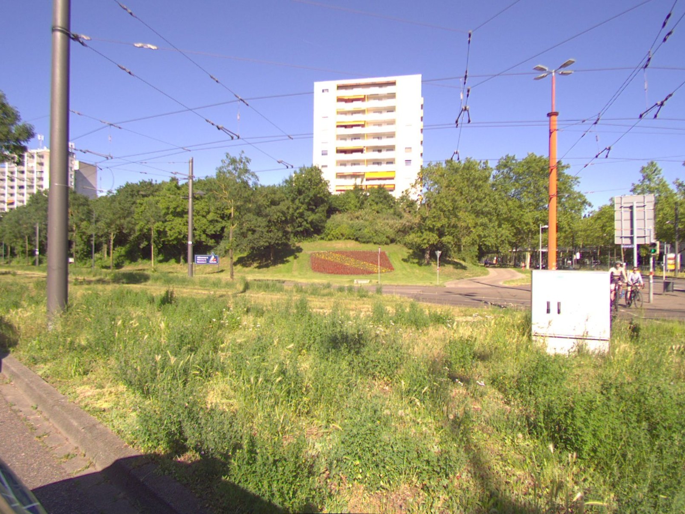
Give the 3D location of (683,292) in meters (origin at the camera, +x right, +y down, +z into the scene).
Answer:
(21.18, 2.14, 26.98)

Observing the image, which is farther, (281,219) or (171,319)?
(281,219)

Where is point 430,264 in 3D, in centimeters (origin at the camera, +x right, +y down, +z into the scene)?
(1002, 86, 4908)

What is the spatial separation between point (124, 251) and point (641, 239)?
237 ft

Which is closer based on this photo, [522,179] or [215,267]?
[215,267]

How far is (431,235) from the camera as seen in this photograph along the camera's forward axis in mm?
44913

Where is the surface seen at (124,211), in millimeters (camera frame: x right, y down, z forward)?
(-19834, -4026, 38555)

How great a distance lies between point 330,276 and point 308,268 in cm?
466

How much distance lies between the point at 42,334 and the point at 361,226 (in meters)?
48.2

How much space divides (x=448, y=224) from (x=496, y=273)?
47.9 feet

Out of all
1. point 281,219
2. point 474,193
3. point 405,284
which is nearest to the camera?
point 405,284

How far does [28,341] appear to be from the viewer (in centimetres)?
671

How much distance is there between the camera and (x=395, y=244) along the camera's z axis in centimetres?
5446

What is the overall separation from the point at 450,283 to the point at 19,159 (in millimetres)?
33146

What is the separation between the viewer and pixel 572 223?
71.2m

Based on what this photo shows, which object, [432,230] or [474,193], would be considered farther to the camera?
[474,193]

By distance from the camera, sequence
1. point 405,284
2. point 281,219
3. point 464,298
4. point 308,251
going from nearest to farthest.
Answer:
1. point 464,298
2. point 405,284
3. point 281,219
4. point 308,251

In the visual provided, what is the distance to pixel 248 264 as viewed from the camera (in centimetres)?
5055

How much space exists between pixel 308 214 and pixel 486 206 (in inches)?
1276

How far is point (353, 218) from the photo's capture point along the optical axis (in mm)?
57326

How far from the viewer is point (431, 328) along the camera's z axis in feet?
30.7

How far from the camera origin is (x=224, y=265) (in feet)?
171

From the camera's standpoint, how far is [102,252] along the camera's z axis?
7236 cm
